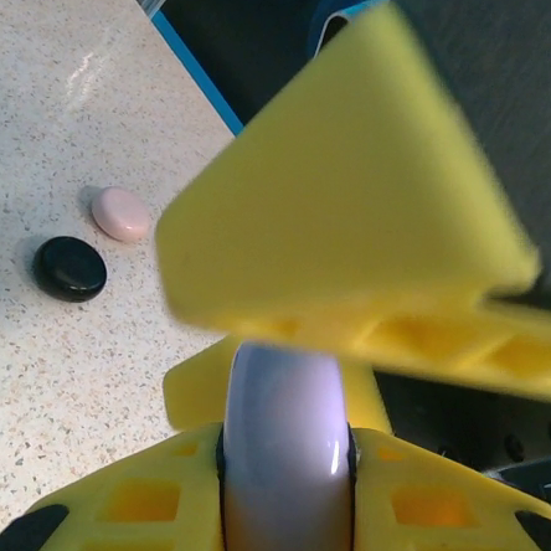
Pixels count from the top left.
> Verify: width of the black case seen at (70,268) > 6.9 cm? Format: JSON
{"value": false}
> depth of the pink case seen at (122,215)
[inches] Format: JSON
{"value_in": 15.2}
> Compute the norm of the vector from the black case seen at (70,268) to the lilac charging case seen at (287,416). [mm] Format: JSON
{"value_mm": 288}
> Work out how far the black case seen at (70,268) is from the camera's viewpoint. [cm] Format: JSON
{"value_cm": 32.1}
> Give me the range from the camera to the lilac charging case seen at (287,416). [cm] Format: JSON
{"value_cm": 7.2}
